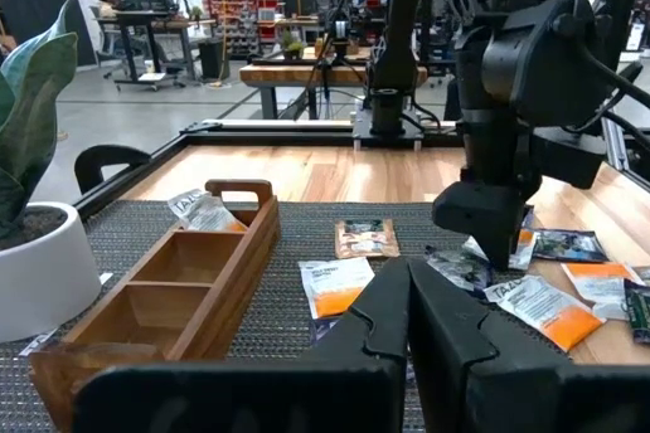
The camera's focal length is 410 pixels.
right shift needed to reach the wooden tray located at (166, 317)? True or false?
false
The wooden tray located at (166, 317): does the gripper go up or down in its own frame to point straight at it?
down
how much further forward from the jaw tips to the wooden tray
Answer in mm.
163
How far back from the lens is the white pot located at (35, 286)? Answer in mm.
302
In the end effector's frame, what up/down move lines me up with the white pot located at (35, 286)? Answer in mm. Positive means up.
-101
